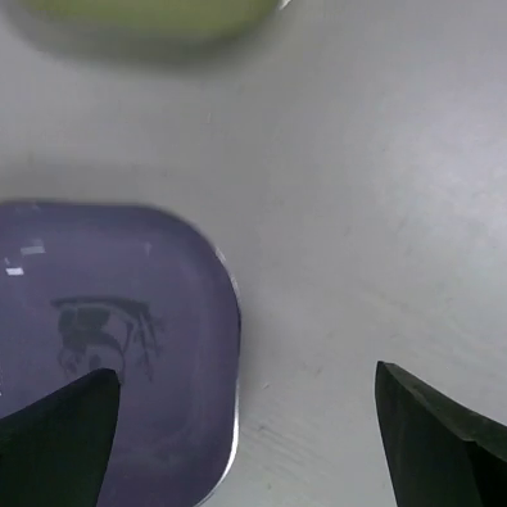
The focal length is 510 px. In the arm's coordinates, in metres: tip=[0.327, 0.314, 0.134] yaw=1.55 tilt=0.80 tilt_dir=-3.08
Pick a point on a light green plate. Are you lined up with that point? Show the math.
Light green plate: pixel (186, 19)
Where the gripper would land if it went straight down: (270, 335)
Error right in the image ≈ -0.036 m
Error up in the image ≈ 0.144 m
Image right, in the arm's axes = (cos(yaw), sin(yaw)) = (cos(1.55), sin(1.55)) = (0.021, 1.000)
Image up, in the arm's axes = (-sin(yaw), cos(yaw)) = (-1.000, 0.021)
Move = error right × image right + error up × image up = -0.036 × (0.021, 1.000) + 0.144 × (-1.000, 0.021) = (-0.145, -0.033) m
New position = tip + move = (0.327, 0.314) + (-0.145, -0.033) = (0.182, 0.281) m
Length of the move = √((-0.145)² + (-0.033)²) = 0.149 m
Lined up (within 0.02 m)? 0.149 ≥ 0.02, so no
